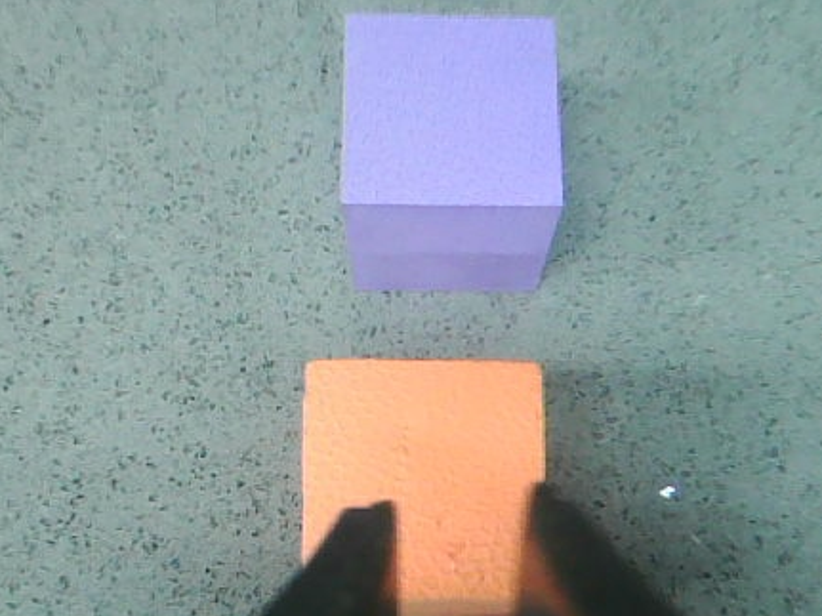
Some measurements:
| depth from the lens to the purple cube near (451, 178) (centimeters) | 25.3 |
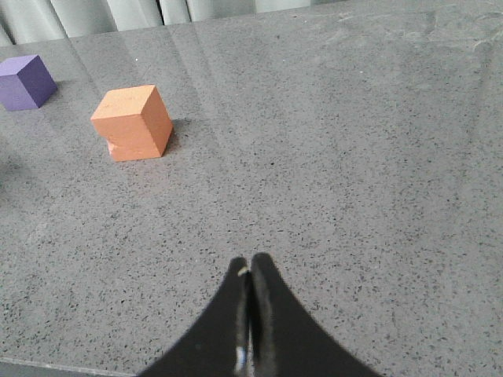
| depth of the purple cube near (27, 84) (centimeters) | 58.0 |
